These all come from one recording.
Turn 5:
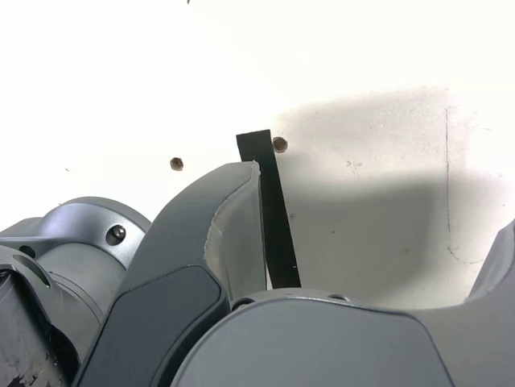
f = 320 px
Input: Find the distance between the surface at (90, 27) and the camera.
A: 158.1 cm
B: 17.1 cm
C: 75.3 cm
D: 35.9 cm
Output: B
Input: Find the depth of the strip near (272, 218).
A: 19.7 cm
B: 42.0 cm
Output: A
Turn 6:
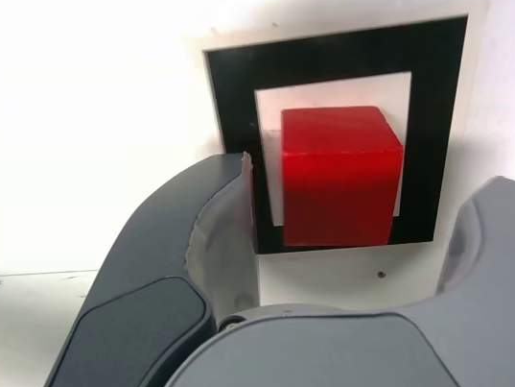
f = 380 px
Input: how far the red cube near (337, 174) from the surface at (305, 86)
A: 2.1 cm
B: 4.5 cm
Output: B
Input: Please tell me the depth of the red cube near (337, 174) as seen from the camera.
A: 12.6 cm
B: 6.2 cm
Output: A
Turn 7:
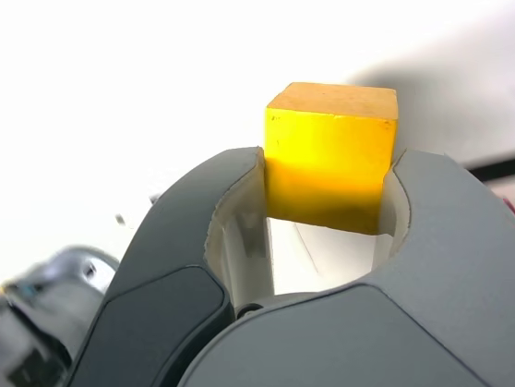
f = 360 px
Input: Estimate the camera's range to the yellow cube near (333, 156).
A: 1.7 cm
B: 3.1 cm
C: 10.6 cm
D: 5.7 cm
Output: C
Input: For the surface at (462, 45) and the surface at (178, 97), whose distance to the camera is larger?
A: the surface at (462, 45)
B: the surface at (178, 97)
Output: B
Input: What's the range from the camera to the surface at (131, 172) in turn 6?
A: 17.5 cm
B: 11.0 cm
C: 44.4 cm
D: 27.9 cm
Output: A
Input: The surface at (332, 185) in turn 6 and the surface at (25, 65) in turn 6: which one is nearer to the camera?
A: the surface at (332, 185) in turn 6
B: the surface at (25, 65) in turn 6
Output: A
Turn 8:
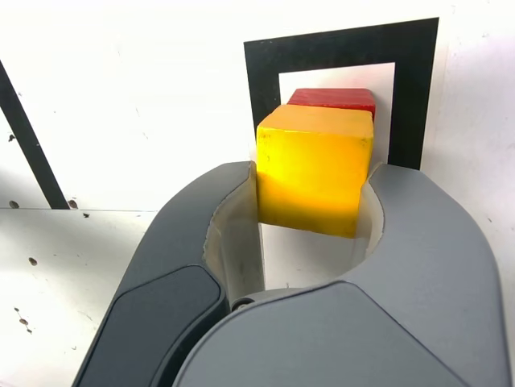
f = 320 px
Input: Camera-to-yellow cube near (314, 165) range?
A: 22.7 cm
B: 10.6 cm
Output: B
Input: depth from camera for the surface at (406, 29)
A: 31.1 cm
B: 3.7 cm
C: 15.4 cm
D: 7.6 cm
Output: C
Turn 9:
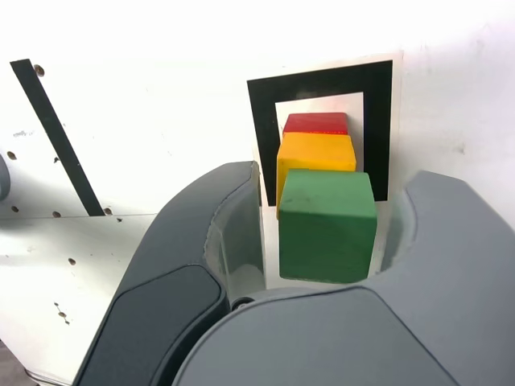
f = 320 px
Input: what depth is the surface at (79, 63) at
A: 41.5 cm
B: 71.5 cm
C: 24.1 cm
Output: C
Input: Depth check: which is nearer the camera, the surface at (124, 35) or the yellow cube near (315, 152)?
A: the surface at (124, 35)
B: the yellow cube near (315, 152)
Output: B
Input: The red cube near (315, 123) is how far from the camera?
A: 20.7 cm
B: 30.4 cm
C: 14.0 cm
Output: A
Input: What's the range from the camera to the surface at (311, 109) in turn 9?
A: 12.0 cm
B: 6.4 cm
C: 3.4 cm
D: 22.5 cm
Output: D
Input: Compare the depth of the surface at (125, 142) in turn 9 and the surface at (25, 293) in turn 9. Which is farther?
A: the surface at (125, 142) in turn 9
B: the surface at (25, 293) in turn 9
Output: B
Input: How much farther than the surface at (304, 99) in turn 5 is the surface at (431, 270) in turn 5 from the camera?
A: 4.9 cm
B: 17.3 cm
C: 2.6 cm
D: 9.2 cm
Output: C
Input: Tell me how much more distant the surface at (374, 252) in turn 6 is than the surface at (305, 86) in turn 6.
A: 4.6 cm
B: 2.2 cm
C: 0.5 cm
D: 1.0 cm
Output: A
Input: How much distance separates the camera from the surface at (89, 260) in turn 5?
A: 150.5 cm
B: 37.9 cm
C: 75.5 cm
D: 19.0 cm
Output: D
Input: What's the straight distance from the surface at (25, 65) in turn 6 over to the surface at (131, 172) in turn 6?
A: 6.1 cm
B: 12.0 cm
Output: A
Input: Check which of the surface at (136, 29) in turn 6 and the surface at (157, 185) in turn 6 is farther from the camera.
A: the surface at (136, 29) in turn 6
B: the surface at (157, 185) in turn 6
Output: B
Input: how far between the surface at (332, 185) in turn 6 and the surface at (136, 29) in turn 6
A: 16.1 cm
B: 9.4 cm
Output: B
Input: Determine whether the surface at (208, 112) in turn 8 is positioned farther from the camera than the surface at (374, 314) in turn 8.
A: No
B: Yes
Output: B
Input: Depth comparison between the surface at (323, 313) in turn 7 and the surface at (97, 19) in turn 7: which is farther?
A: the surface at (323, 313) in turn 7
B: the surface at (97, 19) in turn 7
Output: B
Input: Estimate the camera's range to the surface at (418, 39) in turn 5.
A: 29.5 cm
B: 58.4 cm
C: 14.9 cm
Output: C
